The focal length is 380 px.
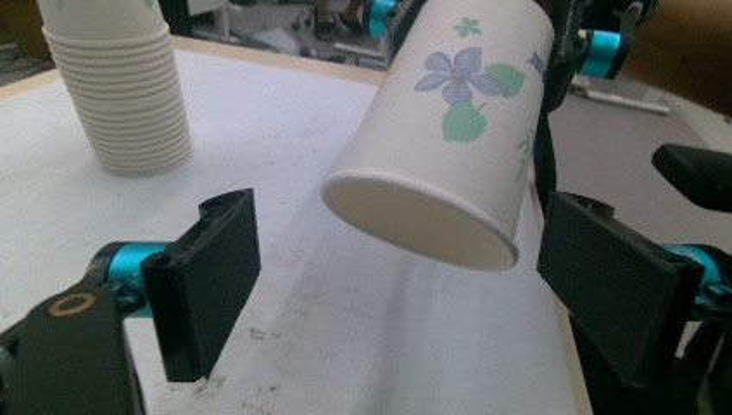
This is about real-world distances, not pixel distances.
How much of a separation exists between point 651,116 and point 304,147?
2768 millimetres

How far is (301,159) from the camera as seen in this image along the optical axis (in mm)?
335

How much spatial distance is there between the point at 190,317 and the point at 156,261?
0.012 m

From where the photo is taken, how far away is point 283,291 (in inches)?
8.61

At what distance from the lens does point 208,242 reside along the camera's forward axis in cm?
7.8

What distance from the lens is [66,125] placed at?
1.111ft

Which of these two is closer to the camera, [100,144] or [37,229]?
[37,229]

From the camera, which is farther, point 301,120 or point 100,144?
point 301,120

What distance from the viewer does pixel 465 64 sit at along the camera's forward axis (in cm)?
11.3

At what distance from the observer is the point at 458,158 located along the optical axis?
10.2 cm

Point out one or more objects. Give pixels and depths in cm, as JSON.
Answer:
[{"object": "cup", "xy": [453, 130], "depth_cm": 10.5}]

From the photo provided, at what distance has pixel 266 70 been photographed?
1.671ft

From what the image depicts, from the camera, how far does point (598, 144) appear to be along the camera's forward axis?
1923mm

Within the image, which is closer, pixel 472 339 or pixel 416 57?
pixel 416 57

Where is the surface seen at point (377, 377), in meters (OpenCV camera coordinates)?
(0.005, 0.083, 0.183)

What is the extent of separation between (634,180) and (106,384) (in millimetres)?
2017

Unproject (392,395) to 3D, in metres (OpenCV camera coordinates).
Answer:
(0.013, 0.089, 0.177)

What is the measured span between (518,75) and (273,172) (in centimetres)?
23.6
